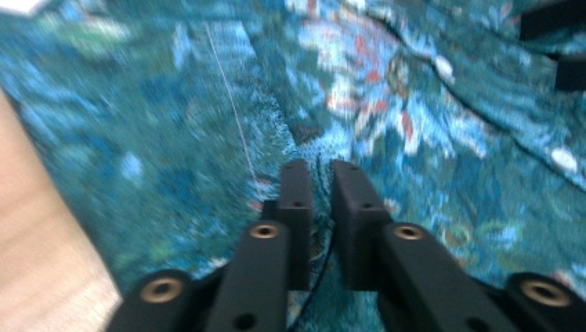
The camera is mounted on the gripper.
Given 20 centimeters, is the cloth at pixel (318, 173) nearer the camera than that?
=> Yes.
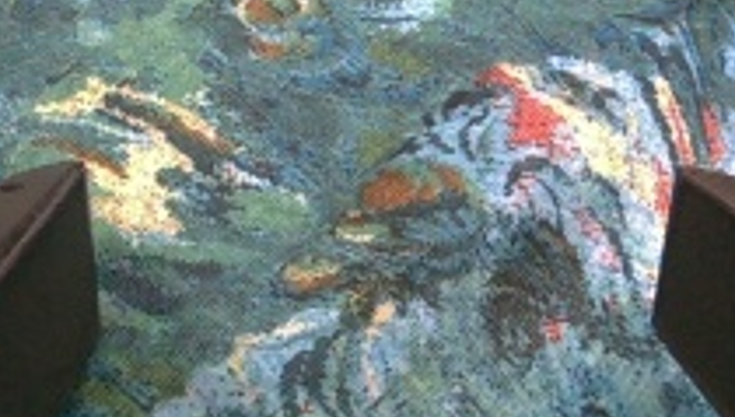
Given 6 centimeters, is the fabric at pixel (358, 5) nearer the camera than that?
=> No.
